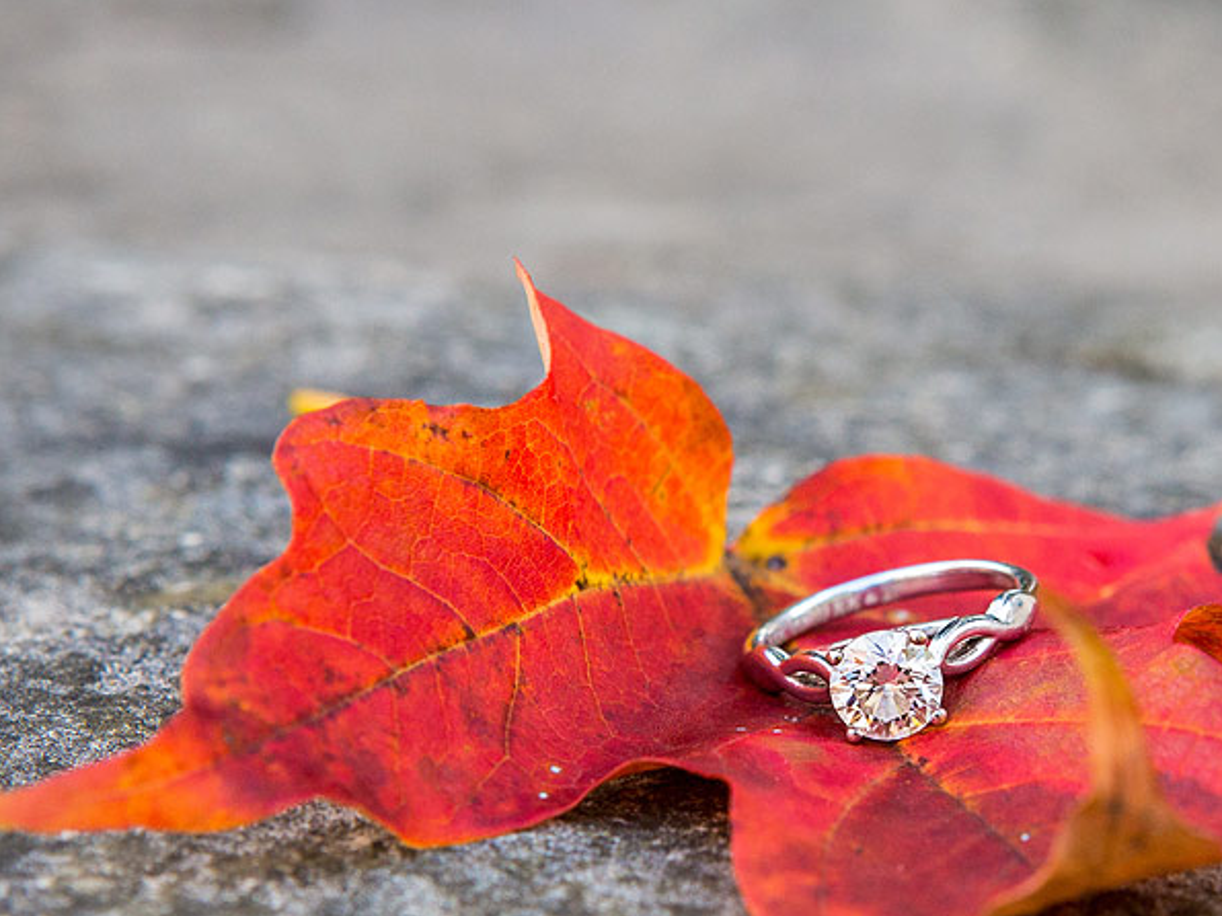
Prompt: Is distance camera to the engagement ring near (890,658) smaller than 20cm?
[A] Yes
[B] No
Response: [A] Yes

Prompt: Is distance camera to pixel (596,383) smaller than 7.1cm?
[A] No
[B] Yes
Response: [A] No

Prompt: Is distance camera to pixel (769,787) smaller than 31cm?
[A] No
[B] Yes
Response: [B] Yes

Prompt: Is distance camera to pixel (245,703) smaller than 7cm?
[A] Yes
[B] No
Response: [B] No

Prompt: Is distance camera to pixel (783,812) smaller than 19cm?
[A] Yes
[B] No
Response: [A] Yes

